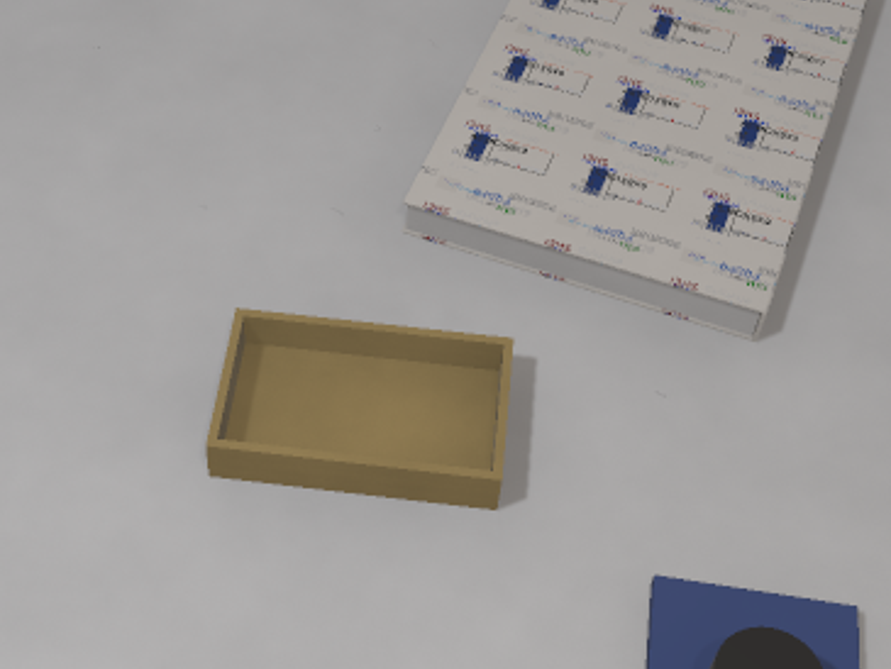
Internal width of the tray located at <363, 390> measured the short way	6.4 centimeters
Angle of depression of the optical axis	51 degrees
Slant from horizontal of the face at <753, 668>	0 degrees
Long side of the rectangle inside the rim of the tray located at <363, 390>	11.1 centimeters
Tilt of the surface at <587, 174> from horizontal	0 degrees
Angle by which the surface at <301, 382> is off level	0 degrees
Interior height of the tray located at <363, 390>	1.9 centimeters
